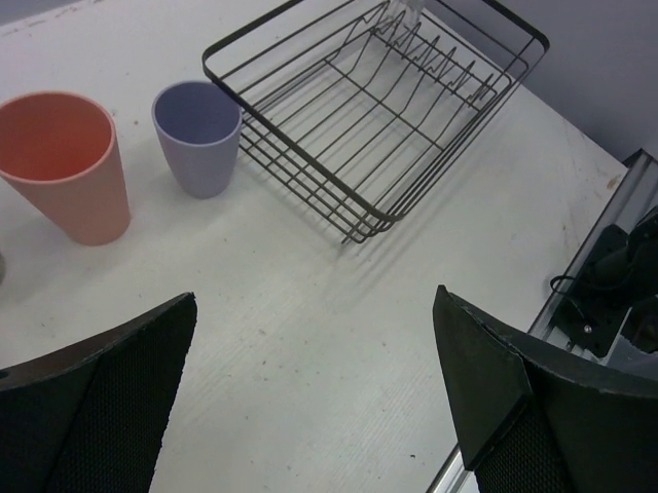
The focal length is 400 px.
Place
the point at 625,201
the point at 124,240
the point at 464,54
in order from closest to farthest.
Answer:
the point at 124,240, the point at 625,201, the point at 464,54

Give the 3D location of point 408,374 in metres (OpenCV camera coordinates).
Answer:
(0.074, 0.127, 0.406)

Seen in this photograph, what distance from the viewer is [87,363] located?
83 mm

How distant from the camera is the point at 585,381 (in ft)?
0.222

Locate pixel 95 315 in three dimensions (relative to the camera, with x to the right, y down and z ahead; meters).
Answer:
(-0.218, 0.060, 0.360)

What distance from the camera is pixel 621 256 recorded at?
449 millimetres

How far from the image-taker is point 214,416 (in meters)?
0.349

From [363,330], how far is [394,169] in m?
0.216

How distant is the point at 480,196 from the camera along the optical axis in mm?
535

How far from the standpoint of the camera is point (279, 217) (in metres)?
0.449

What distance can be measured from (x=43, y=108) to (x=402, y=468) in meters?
0.429

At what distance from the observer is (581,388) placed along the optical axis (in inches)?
2.61

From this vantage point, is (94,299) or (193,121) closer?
(94,299)

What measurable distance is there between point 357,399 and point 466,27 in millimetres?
672

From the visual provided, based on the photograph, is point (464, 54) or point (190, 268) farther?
point (464, 54)

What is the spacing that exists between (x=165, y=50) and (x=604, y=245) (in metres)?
0.633

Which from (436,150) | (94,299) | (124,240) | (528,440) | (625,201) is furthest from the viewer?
(625,201)

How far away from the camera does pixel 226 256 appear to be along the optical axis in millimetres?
414

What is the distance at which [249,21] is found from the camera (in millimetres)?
574

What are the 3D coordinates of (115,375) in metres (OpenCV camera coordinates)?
(-0.051, 0.029, 0.093)

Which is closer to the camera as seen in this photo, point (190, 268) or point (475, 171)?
point (190, 268)

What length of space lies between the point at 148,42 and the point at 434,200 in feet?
1.383

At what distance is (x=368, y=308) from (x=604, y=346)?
0.936ft
